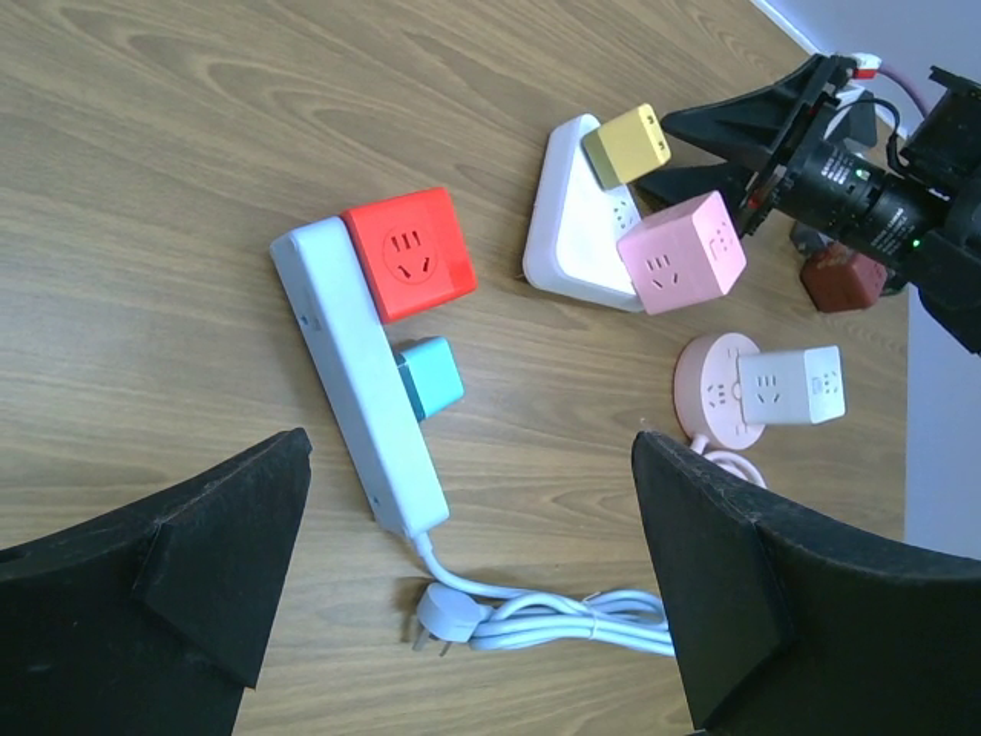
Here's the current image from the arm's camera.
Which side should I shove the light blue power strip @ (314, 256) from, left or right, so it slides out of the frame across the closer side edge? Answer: Right
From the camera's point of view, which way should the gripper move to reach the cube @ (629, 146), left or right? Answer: Right
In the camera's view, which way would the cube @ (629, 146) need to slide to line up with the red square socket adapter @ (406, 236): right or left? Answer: Left
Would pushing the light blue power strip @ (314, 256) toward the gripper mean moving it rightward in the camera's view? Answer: Yes
